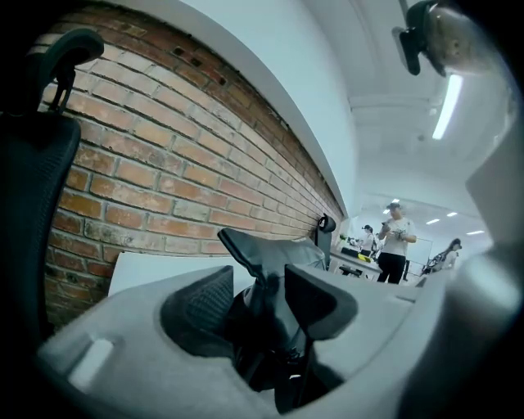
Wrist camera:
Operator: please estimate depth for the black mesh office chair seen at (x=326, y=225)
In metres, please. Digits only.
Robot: 1.027
